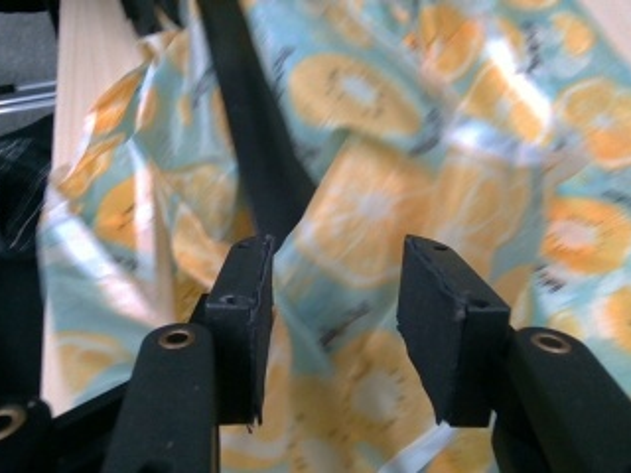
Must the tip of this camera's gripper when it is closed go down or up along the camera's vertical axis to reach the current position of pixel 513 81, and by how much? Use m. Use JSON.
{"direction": "up", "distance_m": 0.090}

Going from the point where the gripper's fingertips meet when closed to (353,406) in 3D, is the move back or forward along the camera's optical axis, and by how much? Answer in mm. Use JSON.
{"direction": "forward", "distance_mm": 46}

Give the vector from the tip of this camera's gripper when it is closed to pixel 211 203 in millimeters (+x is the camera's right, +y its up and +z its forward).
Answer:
(-48, 21, 71)

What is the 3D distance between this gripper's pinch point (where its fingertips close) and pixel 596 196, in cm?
17.1

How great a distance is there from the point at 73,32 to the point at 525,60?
280 millimetres

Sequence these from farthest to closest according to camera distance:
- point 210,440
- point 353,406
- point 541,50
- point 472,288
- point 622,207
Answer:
point 541,50, point 622,207, point 353,406, point 472,288, point 210,440

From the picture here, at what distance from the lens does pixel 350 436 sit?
0.157 meters

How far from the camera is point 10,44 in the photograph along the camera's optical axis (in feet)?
3.995

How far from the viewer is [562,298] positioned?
194 millimetres

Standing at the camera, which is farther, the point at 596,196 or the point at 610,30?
the point at 610,30

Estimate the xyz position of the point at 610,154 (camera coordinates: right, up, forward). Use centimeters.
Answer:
(15.1, 4.2, 22.6)

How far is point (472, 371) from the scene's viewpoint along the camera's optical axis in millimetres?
74

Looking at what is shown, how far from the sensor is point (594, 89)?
0.783 ft

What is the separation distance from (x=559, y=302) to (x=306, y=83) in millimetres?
144

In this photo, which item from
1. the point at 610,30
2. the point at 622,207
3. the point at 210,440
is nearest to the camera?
the point at 210,440

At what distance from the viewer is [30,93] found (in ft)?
3.623

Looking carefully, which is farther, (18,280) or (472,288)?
(18,280)

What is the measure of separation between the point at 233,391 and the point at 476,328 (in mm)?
42

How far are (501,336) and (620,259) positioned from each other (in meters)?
0.164

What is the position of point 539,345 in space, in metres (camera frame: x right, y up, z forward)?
(0.035, -0.017, 0.068)

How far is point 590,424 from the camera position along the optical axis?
5.2 cm

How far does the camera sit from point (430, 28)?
252 millimetres

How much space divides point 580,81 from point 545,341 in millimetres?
226

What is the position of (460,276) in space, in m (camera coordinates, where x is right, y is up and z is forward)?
(0.027, -0.008, 0.082)

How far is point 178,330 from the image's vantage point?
70 millimetres

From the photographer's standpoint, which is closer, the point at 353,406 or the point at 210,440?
the point at 210,440

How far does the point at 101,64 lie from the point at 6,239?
0.122 m
